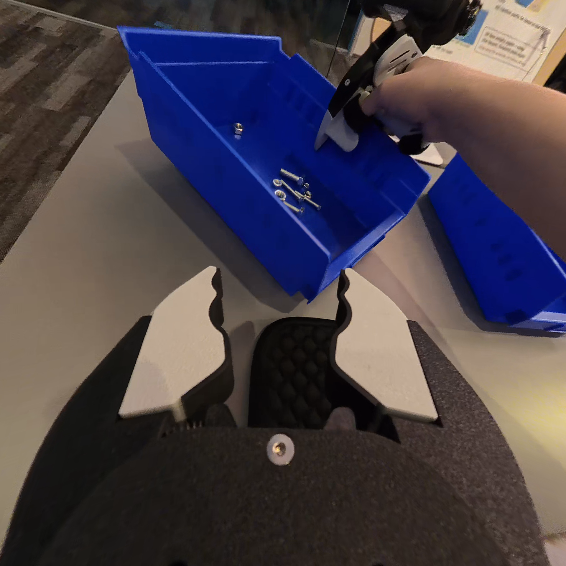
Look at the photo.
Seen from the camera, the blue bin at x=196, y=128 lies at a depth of 20.6 cm.
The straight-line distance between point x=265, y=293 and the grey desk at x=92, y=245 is 18.8 cm.
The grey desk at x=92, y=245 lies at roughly 24.9 cm from the camera.
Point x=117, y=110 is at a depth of 36.5 cm.
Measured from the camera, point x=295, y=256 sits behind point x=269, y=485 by 16.2 cm.
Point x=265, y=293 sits 27.2 cm from the camera.
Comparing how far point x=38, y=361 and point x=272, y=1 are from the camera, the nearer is point x=38, y=361.
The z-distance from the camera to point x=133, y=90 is 39.8 cm.
